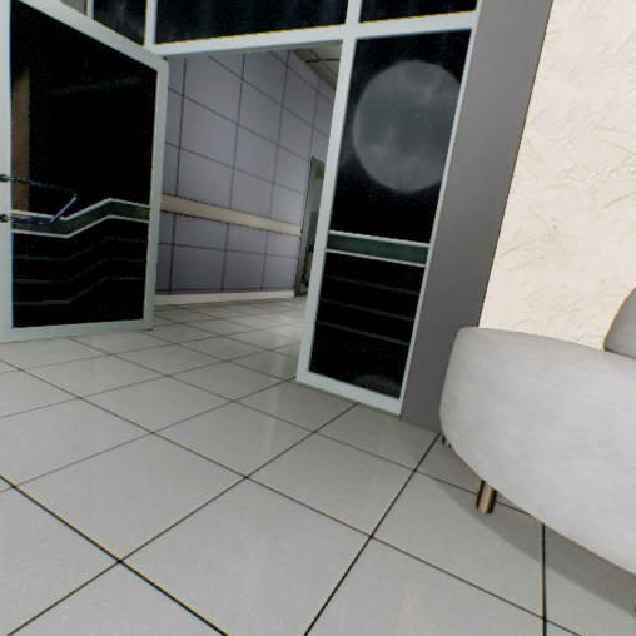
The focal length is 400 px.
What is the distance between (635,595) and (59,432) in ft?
6.74

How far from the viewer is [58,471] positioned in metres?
1.37

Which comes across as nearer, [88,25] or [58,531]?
[58,531]

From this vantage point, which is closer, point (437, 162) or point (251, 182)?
point (437, 162)

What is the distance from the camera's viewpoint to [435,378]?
2067 mm

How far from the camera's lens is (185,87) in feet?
13.6

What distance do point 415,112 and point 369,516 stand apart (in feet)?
6.40

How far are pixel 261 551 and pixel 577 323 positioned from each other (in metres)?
1.61

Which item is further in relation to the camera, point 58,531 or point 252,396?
point 252,396

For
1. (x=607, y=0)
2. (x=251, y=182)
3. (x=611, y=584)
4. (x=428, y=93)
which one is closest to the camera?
(x=611, y=584)

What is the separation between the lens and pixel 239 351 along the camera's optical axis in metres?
3.08

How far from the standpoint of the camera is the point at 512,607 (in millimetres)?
1024

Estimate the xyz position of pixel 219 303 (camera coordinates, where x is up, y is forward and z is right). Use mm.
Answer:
(167, 5018, -1196)

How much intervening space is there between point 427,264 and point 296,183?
4422 mm

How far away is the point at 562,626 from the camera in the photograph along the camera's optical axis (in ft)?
3.22

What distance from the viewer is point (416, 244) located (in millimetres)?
2158

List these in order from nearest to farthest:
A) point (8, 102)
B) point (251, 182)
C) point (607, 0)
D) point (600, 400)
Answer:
point (600, 400) < point (607, 0) < point (8, 102) < point (251, 182)

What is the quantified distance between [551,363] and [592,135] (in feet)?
3.67

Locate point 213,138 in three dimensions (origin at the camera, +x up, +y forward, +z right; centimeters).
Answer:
(198, 458, -114)

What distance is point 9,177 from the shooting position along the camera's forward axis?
2321 mm

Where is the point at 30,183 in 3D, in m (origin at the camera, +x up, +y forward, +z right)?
(0.76, 2.39, -1.62)

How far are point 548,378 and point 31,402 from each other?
2.08 metres

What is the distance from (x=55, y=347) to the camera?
260 centimetres
